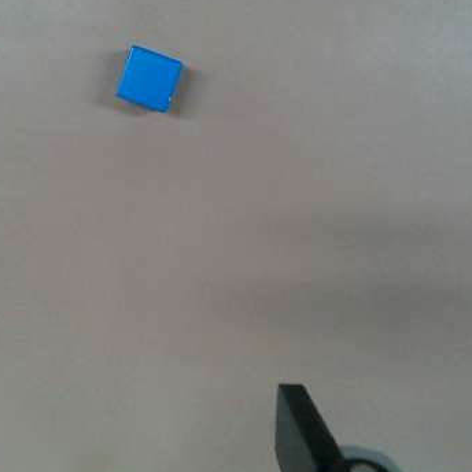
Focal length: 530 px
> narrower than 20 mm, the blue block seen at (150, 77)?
no
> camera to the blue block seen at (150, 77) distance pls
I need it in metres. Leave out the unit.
0.494
